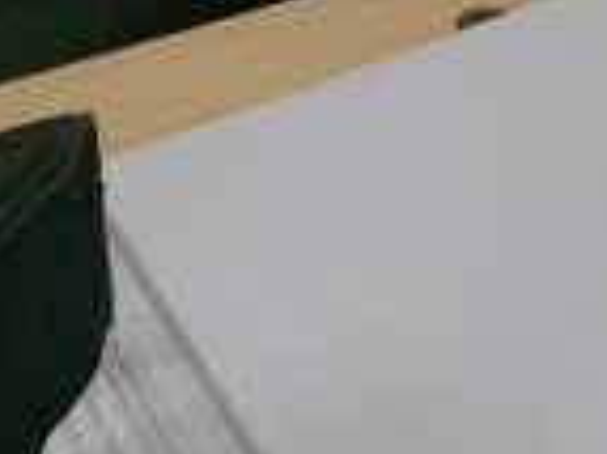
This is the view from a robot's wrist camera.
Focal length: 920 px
Query: If you measured from the camera, would the spot at pixel [566, 231] or the spot at pixel [320, 375] be closer?
Result: the spot at pixel [320, 375]
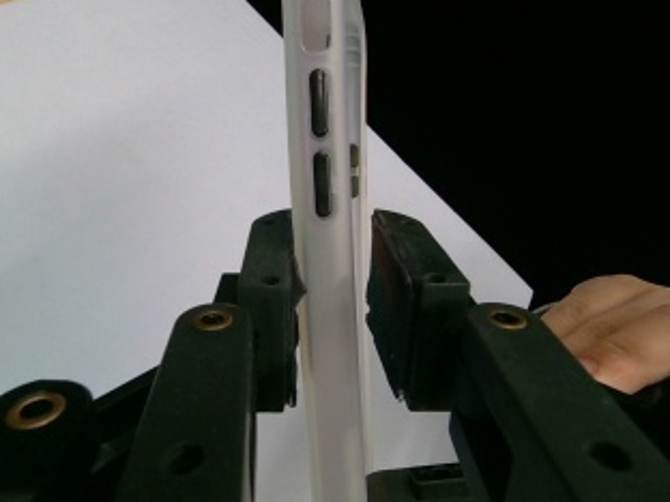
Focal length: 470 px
Query: If you measured from the camera, would the spot at pixel [41, 320] or the edge-on case at [327, 155] be closer?
Result: the edge-on case at [327, 155]
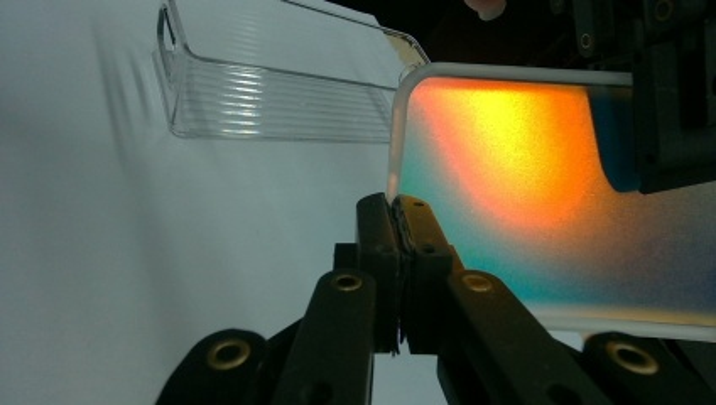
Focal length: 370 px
Query: If you measured from the camera, would the spot at pixel [97, 338] or the white desk at [125, 253] be closer?
Result: the spot at pixel [97, 338]
